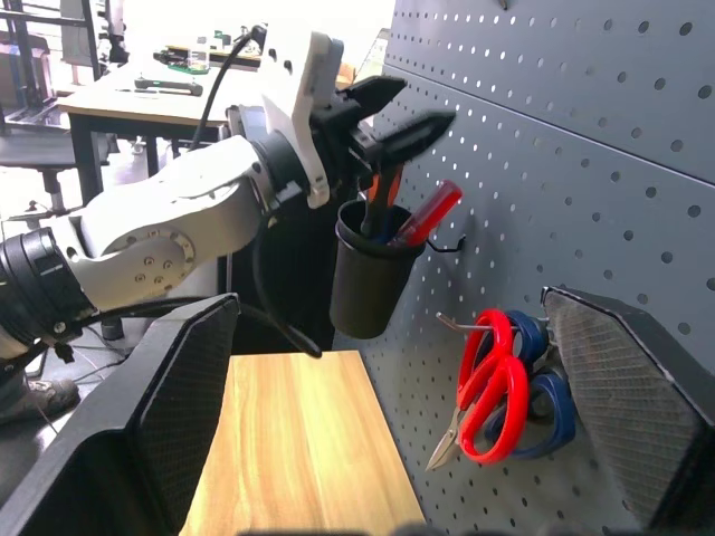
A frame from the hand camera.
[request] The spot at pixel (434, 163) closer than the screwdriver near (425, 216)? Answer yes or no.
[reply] No
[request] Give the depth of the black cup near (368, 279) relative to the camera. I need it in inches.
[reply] Approx. 14.6 in
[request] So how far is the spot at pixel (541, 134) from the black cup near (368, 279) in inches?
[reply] Approx. 6.7 in
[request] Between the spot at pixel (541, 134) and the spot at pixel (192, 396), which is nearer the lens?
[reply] The spot at pixel (192, 396)
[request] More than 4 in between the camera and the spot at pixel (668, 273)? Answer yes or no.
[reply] Yes
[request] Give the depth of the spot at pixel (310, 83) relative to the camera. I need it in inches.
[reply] Approx. 9.1 in
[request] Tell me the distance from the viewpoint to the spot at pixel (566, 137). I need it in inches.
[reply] Approx. 10.2 in
